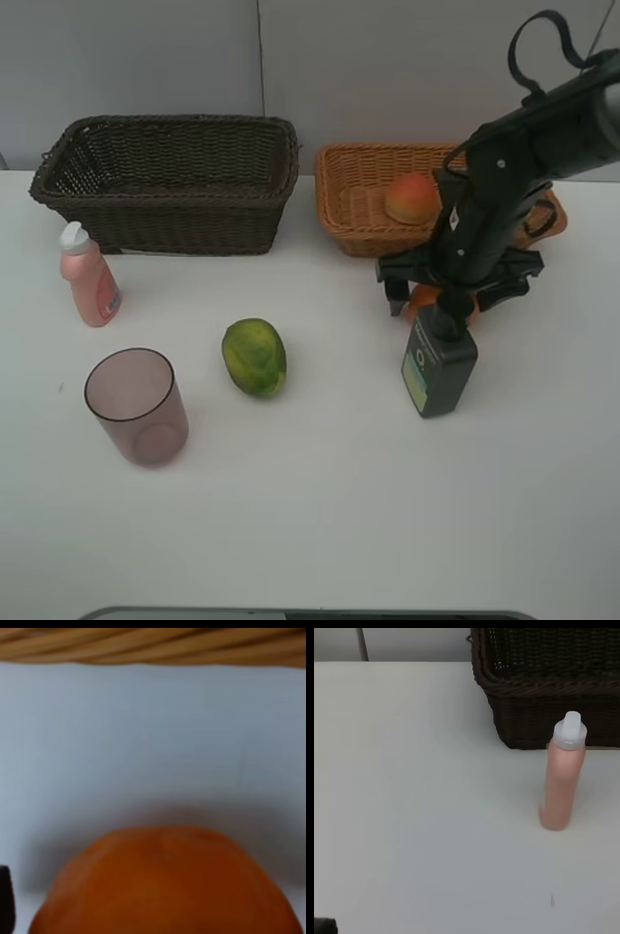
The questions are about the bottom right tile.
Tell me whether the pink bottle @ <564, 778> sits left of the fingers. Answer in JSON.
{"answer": false}
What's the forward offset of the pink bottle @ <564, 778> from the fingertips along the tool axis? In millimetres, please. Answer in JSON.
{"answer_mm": 288}
